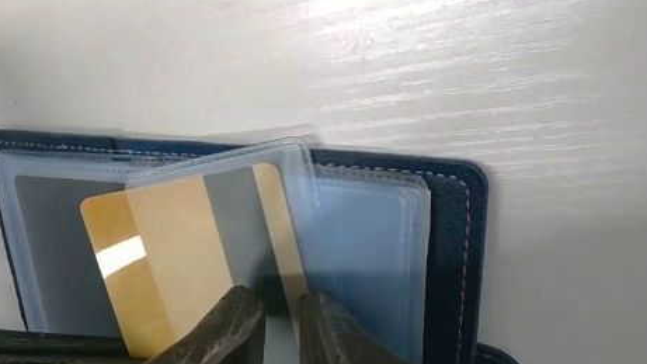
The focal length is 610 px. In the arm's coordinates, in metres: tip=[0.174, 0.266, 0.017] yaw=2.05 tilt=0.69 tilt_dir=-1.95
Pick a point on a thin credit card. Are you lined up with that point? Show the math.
Thin credit card: at (191, 238)
Going straight down, the gripper lands at: (286, 300)
Error right in the image ~ -0.026 m
Error up in the image ~ 0.012 m
Image right, in the arm's axes = (cos(yaw), sin(yaw)) = (cos(2.05), sin(2.05)) = (-0.461, 0.887)
Image up, in the arm's axes = (-sin(yaw), cos(yaw)) = (-0.887, -0.461)
Move = error right * image right + error up * image up = -0.026 * (-0.461, 0.887) + 0.012 * (-0.887, -0.461) = (0.001, -0.029) m
New position = tip + move = (0.174, 0.266) + (0.001, -0.029) = (0.175, 0.237) m
Length of the move = sqrt(0.001**2 + (-0.029)**2) = 0.029 m
Lined up (within 0.02 m)? 0.029 >= 0.02, so no
